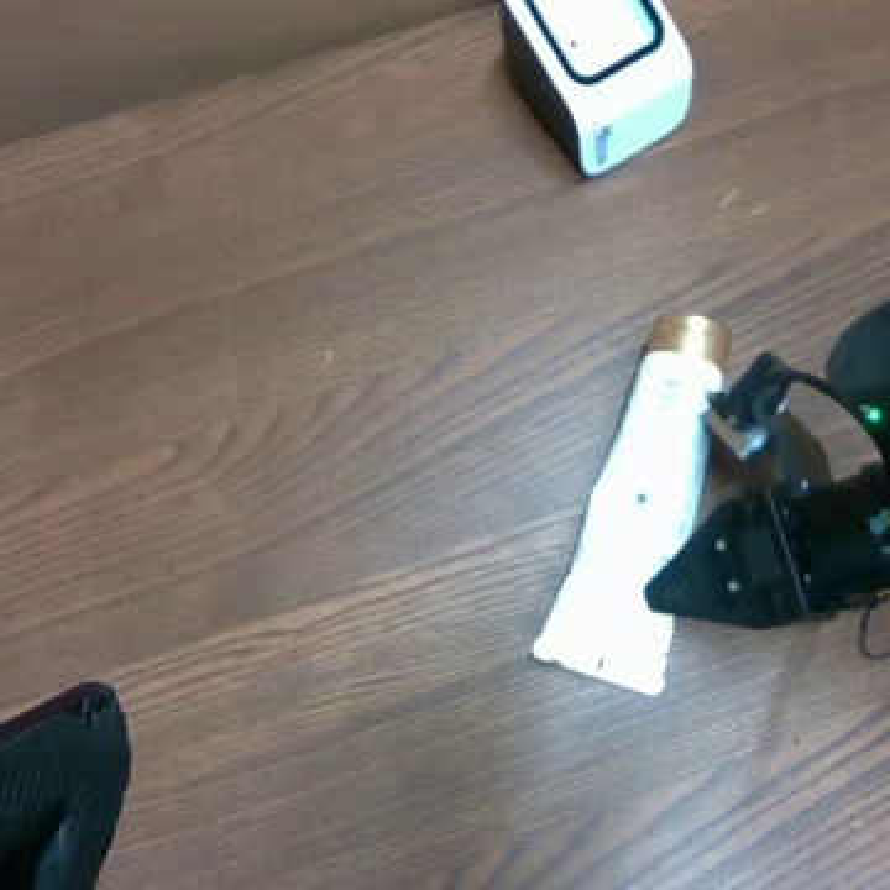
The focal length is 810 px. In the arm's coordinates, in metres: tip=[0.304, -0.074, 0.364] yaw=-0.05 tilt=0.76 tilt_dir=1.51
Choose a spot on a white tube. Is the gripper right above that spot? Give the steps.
White tube: at (609, 639)
Spot straight below the gripper: (524, 705)
Gap right in the image ≈ 0.047 m
Gap up in the image ≈ 0.036 m
Image right, in the arm's axes = (cos(yaw), sin(yaw)) = (cos(-0.05), sin(-0.05)) = (0.999, -0.050)
Image up, in the arm's axes = (-sin(yaw), cos(yaw)) = (0.050, 0.999)
Move = gap right × image right + gap up × image up = 0.047 × (0.999, -0.050) + 0.036 × (0.050, 0.999) = (0.049, 0.034) m
Goal = tip + move = (0.304, -0.074) + (0.049, 0.034) = (0.353, -0.040) m
Distance to move = √(0.049² + 0.034²) = 0.060 m
Lined up (within 0.02 m)? 0.060 ≥ 0.02, so no
